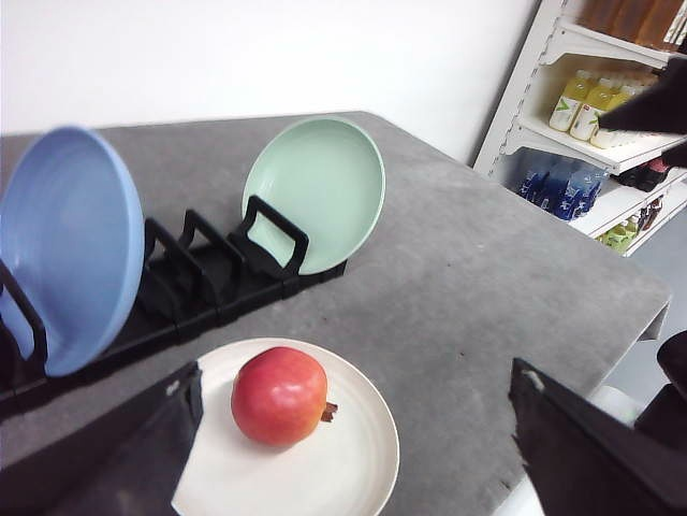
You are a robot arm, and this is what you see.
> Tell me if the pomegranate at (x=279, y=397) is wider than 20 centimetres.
no
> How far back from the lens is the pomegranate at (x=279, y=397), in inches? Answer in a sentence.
Along the camera's viewing axis, the pomegranate at (x=279, y=397) is 15.0 inches out.
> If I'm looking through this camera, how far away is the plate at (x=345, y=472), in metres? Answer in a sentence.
The range from the camera to the plate at (x=345, y=472) is 0.420 metres.
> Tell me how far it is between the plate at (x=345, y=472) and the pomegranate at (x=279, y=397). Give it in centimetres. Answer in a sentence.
Taking depth into account, the plate at (x=345, y=472) and the pomegranate at (x=279, y=397) are 9.9 centimetres apart.
